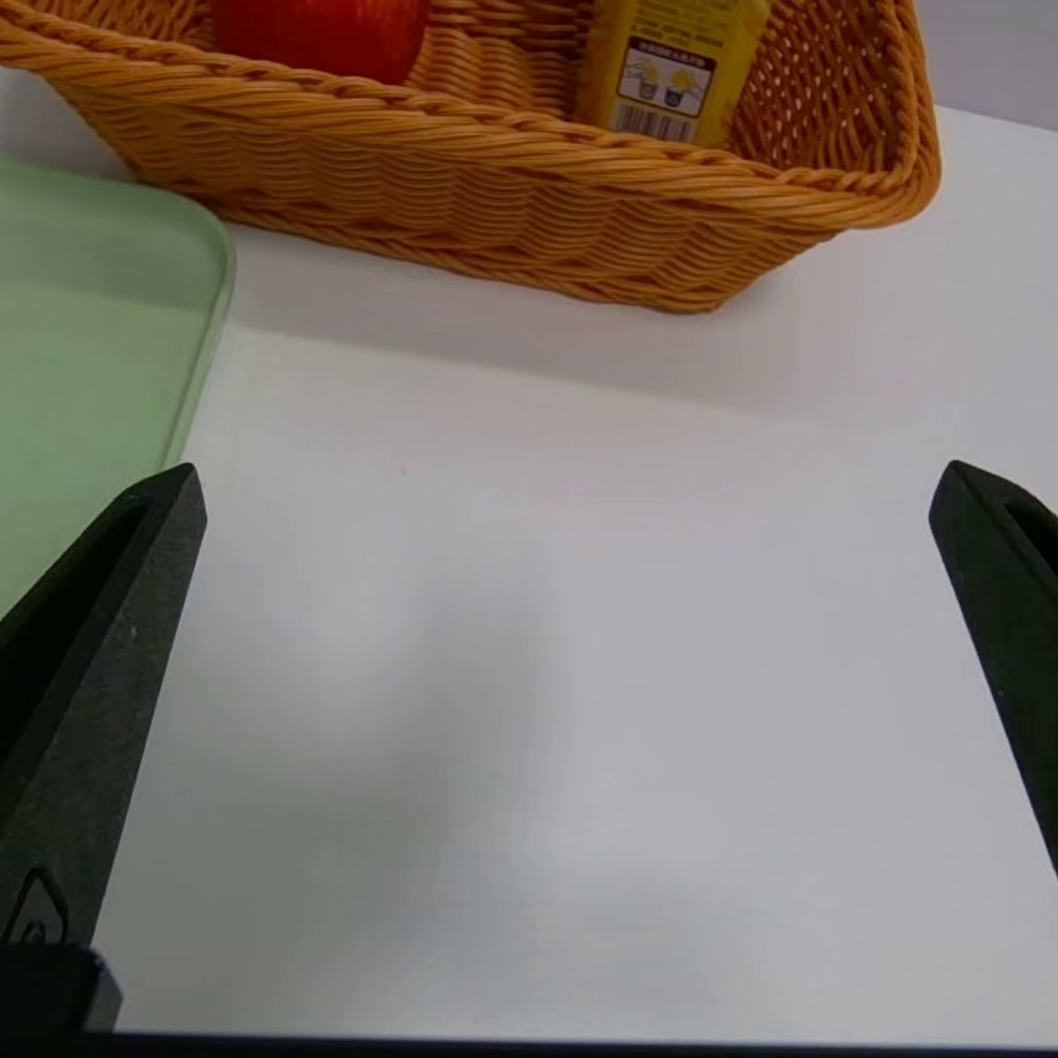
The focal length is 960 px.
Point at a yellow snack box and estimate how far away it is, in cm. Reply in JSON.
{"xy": [667, 46], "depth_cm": 32.8}
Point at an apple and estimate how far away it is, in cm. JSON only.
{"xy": [353, 46], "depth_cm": 31.3}
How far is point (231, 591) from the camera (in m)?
0.28
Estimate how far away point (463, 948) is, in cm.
24.0
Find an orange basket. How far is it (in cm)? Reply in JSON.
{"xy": [438, 171], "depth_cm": 29.1}
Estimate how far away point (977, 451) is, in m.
0.35
